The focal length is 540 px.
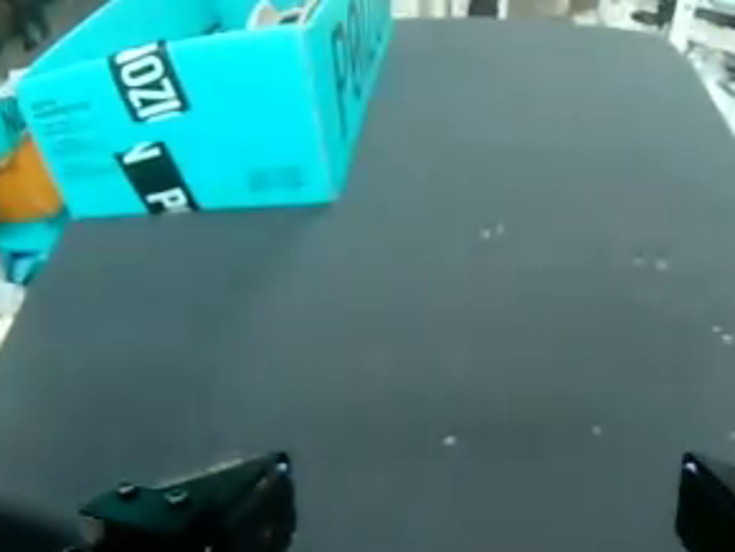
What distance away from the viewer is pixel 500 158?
46.0cm

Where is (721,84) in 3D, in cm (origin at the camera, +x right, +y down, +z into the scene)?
(138.7, -79.8, 172.2)

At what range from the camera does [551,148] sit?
463mm

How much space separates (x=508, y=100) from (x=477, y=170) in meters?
0.133

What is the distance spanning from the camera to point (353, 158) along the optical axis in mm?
484

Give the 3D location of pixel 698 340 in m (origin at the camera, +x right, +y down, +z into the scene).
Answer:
(0.217, 0.044, 0.305)

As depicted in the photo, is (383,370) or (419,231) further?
(419,231)

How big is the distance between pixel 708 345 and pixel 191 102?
40.9 centimetres

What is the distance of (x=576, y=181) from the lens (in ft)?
1.402

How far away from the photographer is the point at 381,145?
1.620 feet

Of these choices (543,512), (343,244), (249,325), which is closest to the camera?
(543,512)

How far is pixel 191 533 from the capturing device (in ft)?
0.239

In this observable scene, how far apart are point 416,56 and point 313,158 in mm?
288

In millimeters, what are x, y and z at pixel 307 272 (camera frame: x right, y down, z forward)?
(-44, -3, 396)

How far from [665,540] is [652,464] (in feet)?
0.153

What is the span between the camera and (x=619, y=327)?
323 mm

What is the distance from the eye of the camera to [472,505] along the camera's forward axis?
0.868 feet

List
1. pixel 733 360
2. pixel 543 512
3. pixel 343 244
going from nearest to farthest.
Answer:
pixel 543 512, pixel 733 360, pixel 343 244

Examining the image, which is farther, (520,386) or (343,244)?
(343,244)

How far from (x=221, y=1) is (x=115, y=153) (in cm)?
39.1

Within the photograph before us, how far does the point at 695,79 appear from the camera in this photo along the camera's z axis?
21.55 inches

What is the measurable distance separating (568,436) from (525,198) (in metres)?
0.210

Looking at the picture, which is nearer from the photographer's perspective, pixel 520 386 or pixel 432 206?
pixel 520 386
